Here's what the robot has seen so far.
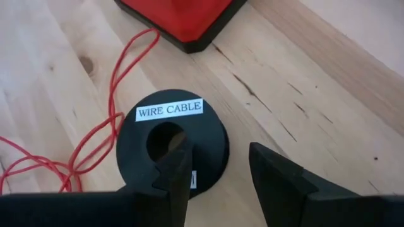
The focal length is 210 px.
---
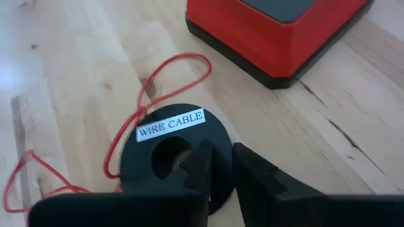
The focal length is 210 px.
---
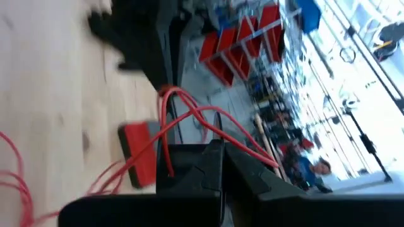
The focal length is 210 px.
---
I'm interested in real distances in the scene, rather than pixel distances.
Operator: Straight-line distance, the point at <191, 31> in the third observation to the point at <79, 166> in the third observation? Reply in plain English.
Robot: The point at <191, 31> in the third observation and the point at <79, 166> in the third observation are 0.218 metres apart.
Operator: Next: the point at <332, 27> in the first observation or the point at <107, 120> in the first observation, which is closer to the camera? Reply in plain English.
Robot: Comparing the point at <332, 27> in the first observation with the point at <107, 120> in the first observation, the nearer to the camera is the point at <332, 27> in the first observation.
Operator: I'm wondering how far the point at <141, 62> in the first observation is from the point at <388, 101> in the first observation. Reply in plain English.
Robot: The actual distance between the point at <388, 101> in the first observation and the point at <141, 62> in the first observation is close to 0.183 metres.
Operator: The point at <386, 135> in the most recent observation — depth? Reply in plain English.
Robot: The point at <386, 135> in the most recent observation appears at a camera distance of 2.886 metres.
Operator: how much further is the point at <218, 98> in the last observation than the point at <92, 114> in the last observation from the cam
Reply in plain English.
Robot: Depth-wise, the point at <218, 98> in the last observation exceeds the point at <92, 114> in the last observation by 3.763 metres.
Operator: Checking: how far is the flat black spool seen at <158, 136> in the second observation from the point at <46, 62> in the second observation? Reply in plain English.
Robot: Going straight from the flat black spool seen at <158, 136> in the second observation to the point at <46, 62> in the second observation covers 0.190 metres.
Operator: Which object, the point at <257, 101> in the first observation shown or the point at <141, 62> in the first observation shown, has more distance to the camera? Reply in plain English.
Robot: Between the point at <141, 62> in the first observation shown and the point at <257, 101> in the first observation shown, the one that lies farther from the camera is the point at <141, 62> in the first observation shown.
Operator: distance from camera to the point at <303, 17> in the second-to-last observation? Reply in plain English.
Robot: Relative to the camera, the point at <303, 17> in the second-to-last observation sits at a depth of 0.106 metres.
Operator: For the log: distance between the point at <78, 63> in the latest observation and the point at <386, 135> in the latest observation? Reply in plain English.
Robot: The straight-line distance between the point at <78, 63> in the latest observation and the point at <386, 135> in the latest observation is 3.834 metres.
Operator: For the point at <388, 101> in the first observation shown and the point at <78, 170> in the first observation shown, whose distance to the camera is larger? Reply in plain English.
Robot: Of the point at <388, 101> in the first observation shown and the point at <78, 170> in the first observation shown, the one sitting further away is the point at <78, 170> in the first observation shown.
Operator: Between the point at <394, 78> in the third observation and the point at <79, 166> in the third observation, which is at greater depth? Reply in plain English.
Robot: Between the point at <394, 78> in the third observation and the point at <79, 166> in the third observation, the greater distance from the camera belongs to the point at <394, 78> in the third observation.
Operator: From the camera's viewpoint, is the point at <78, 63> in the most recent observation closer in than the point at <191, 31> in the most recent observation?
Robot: no
